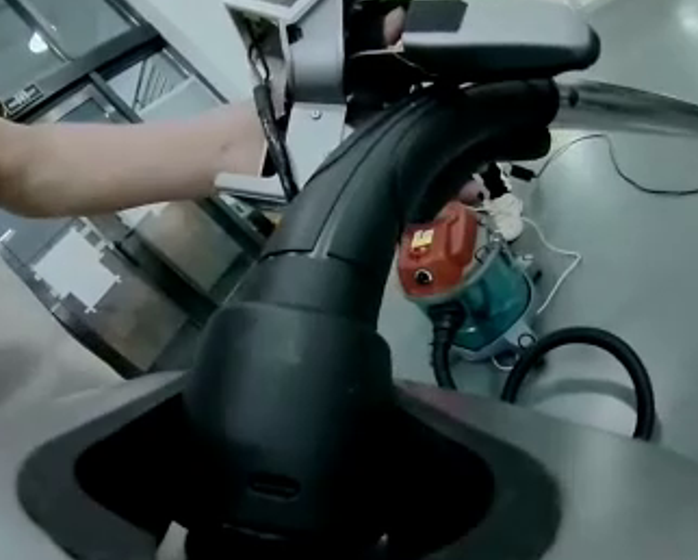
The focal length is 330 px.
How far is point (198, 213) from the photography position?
2.708 meters

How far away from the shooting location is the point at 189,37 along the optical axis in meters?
2.416

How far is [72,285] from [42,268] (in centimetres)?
27.4

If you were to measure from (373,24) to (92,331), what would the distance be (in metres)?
2.790

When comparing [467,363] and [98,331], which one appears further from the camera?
[98,331]

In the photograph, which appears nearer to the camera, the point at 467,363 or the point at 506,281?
the point at 506,281

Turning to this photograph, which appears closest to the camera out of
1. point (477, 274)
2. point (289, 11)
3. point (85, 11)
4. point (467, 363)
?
point (289, 11)

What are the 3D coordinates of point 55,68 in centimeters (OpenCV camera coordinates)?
(-263.6, -185.6, 184.7)

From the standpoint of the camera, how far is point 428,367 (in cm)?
116.2

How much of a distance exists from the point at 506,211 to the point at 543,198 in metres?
0.187

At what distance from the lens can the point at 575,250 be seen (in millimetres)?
1026

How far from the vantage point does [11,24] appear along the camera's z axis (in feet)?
4.985

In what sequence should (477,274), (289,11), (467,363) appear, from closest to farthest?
(289,11) < (477,274) < (467,363)

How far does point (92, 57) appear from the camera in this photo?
6.502ft

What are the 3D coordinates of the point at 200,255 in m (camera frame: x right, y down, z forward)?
(-1.293, -0.194, 2.688)

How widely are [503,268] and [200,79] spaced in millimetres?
3434

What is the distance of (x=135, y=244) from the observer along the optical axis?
90.89 inches

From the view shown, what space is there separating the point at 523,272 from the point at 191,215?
2613 millimetres

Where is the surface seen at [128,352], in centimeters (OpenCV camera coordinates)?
(-168.1, 63.3, 223.7)

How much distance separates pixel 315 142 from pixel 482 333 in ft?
2.965

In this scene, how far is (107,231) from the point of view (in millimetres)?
2156

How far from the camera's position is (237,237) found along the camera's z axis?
2.940 metres

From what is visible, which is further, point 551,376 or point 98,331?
point 98,331
